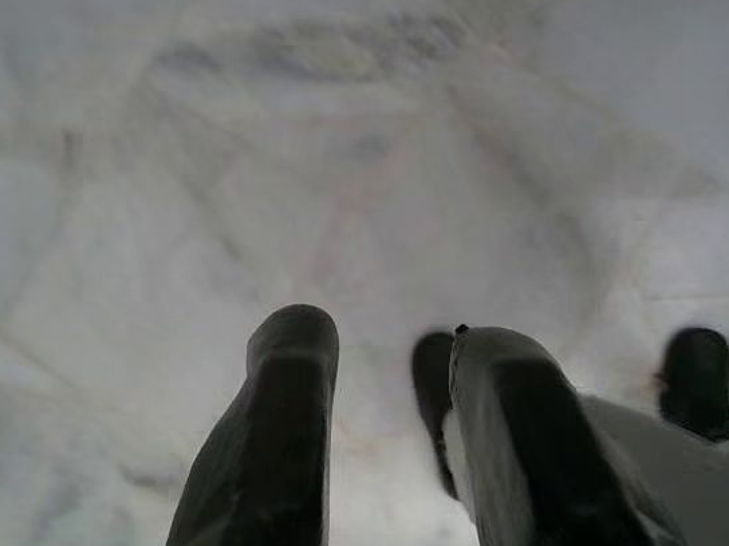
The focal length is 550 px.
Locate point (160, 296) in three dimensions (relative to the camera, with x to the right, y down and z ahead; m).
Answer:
(-0.249, 0.029, 0.650)

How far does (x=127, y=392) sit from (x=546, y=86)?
24.17 inches

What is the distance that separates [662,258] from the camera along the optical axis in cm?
62.1

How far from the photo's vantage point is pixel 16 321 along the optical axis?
660mm

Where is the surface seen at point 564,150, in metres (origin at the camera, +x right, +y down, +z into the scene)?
(0.228, -0.140, 0.627)

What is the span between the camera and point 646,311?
62.1cm

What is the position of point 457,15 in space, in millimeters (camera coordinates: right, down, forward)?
(108, -300, 637)

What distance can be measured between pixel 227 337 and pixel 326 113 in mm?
293

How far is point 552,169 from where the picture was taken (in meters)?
0.628

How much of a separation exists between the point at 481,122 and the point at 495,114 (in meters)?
0.018

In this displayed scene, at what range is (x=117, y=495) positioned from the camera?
0.644m

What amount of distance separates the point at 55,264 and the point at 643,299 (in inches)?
27.71

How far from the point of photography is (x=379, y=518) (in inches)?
24.60

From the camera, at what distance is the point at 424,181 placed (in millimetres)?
634

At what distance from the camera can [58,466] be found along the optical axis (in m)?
0.648

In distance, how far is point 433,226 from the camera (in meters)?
0.633

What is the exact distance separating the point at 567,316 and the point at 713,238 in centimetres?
18.3

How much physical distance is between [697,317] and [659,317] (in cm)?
4.1
